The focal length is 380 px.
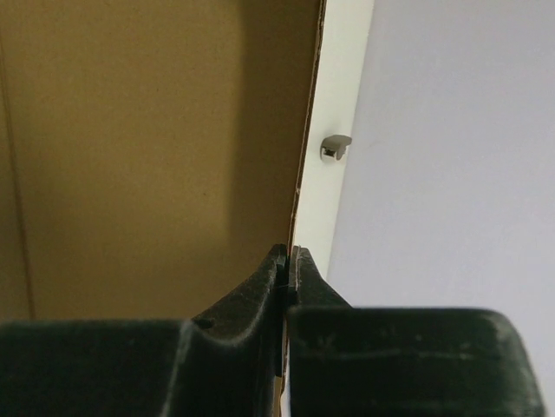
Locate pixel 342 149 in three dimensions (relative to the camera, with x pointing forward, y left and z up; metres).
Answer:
(0.530, -0.094, 0.083)

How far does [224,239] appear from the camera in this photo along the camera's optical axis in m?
0.157

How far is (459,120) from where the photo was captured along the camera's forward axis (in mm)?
537

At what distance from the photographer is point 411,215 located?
619mm

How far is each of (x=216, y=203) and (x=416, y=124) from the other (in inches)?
19.52

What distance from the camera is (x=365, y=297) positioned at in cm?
71.5

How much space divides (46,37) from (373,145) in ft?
1.721

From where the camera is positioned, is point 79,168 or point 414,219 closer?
point 79,168

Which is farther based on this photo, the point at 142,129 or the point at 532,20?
the point at 532,20

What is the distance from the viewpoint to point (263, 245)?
0.154 metres

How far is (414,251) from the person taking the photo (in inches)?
25.08

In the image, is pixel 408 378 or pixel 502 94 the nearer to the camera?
pixel 408 378

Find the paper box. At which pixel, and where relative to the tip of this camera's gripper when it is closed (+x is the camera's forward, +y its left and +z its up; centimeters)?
(146, 129), offset (0.2, 5.7, 4.9)

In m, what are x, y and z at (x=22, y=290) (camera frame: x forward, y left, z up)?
(0.178, 0.115, -0.037)

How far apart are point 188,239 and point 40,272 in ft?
0.236

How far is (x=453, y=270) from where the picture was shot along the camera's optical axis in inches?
24.18

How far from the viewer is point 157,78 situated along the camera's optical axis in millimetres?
146

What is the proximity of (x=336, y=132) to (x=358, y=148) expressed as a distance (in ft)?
0.276
